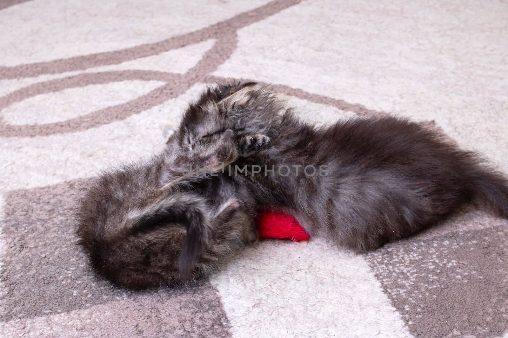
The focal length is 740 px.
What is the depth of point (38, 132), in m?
0.828
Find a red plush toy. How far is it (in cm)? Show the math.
Location: (280, 227)
Opposite edges: (257, 221), (310, 236)
Span in the image = √((310 - 257)² + (236 - 221)²) = 55 px
Actual span ≈ 4.9 cm
Depth = focal length · actual span / span in the image = 740 · 4.9 / 55 = 65.9 cm
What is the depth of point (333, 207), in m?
0.646
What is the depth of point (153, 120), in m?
0.837
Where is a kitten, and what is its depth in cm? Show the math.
Location: (166, 217)
Opposite edges: (85, 250), (235, 190)
Span in the image = √((235 - 85)² + (250 - 190)²) = 162 px
Actual span ≈ 13.8 cm
Depth = focal length · actual span / span in the image = 740 · 13.8 / 162 = 63.0 cm
